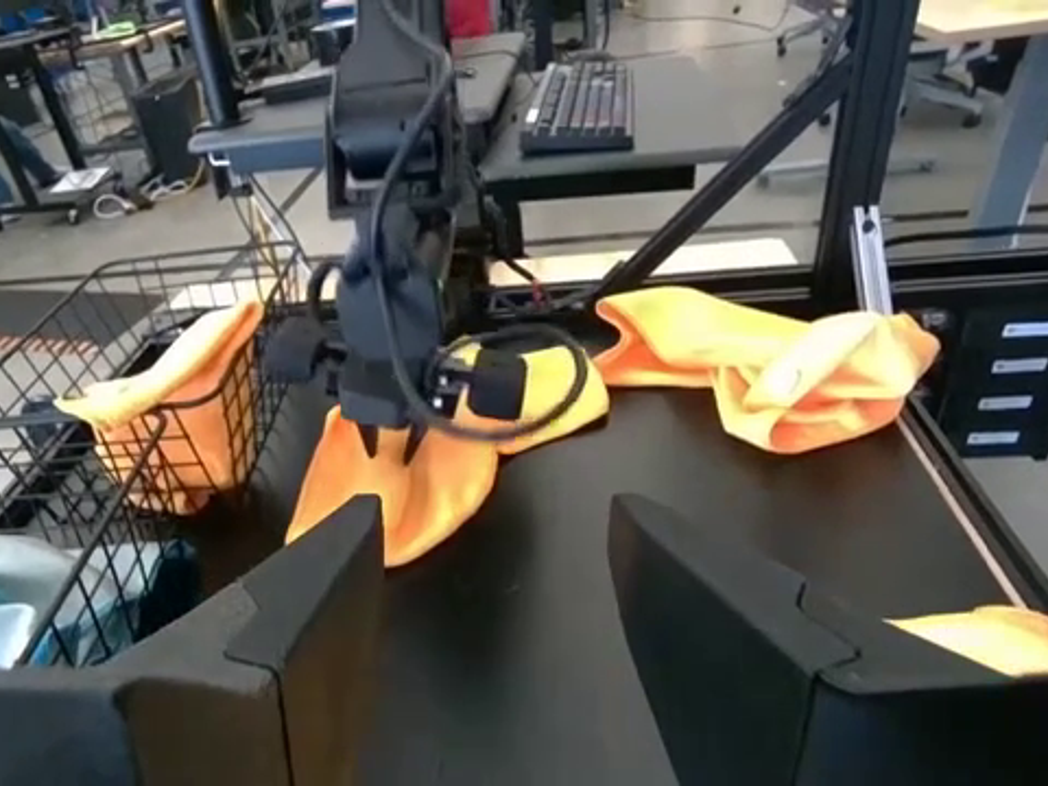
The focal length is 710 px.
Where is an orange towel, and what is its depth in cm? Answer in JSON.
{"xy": [193, 470], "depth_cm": 53.3}
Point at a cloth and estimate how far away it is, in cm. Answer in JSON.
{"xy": [813, 380], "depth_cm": 51.1}
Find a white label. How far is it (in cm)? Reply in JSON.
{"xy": [1027, 363], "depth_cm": 67.8}
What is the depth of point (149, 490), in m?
0.54
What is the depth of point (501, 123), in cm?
113.0
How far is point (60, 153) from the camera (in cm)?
463.5
